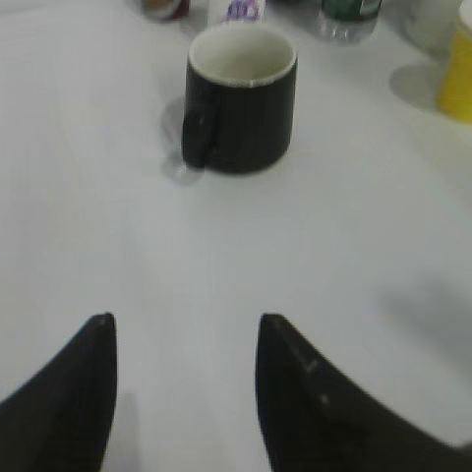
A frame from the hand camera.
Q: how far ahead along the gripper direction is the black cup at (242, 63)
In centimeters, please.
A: 31.4cm along the approach axis.
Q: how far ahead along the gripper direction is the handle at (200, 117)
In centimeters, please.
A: 24.8cm along the approach axis.
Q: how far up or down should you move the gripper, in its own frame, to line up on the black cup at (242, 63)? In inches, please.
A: Move the gripper 2.1in up.
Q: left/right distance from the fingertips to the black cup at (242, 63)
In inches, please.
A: Approximately 2.0in to the right.
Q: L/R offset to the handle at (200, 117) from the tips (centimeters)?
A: 1.5cm to the right, roughly.
